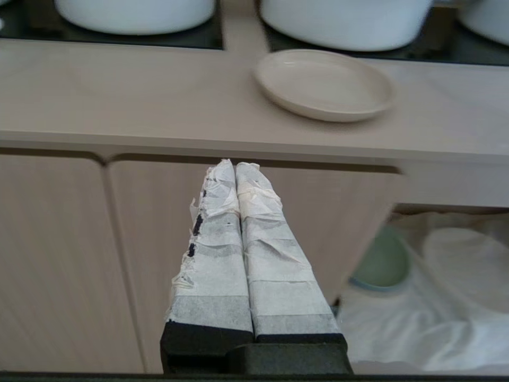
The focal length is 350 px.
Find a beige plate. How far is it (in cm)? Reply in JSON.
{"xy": [319, 83], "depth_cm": 53.9}
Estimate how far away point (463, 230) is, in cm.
90.6
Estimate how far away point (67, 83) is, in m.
0.505
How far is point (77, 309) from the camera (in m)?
0.717
